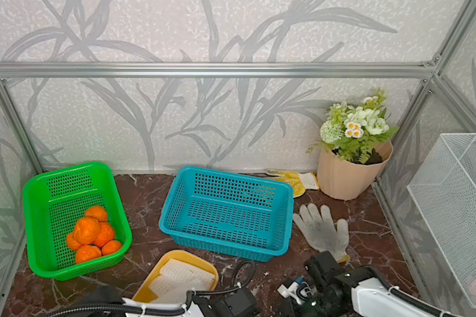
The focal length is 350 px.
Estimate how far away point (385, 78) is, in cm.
100.5
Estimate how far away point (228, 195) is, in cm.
113.2
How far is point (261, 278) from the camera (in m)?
0.98
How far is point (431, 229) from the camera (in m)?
0.83
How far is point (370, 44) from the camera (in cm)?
93.6
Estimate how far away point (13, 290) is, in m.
0.96
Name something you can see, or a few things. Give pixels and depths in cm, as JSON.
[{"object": "beige ribbed flower pot", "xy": [340, 178], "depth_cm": 107.5}, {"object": "white green artificial flowers", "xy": [358, 132], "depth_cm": 88.3}]
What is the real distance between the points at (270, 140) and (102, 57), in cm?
57.6
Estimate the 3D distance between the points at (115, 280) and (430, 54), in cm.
104.2
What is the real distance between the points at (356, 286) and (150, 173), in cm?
80.1
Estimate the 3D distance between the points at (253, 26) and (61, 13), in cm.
47.6
